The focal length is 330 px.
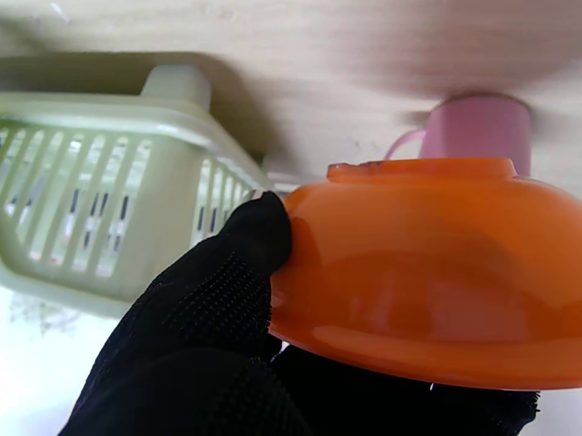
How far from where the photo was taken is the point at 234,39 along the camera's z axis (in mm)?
223

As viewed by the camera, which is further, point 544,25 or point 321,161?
point 321,161

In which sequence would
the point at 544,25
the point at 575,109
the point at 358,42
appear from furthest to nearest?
the point at 575,109 > the point at 358,42 > the point at 544,25

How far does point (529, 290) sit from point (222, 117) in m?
0.313

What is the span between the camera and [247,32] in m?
0.214

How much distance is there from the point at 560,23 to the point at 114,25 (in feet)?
0.876

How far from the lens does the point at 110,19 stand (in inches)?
8.79

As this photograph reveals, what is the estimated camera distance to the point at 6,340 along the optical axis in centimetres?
74.1

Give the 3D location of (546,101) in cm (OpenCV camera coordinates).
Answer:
(17.4, -8.0, 23.2)

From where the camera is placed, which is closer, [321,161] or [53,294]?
[53,294]

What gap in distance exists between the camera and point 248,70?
255mm

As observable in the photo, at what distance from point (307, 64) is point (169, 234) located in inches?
6.03

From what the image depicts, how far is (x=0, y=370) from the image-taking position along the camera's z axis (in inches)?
28.64

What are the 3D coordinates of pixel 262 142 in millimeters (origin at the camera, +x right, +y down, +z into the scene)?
(-34, -90, 393)

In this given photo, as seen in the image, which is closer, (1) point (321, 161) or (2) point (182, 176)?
(2) point (182, 176)

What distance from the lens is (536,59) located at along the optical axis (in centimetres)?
19.6

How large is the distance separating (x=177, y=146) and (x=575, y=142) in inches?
12.51

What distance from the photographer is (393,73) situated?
23.0 cm

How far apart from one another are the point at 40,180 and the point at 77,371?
66.5 cm

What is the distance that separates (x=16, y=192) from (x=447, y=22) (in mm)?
313

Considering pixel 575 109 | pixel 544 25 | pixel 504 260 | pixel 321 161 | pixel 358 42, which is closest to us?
pixel 504 260

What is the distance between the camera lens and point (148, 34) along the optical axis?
232mm

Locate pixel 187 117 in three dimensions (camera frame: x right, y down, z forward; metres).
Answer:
(-0.071, -0.069, 0.228)
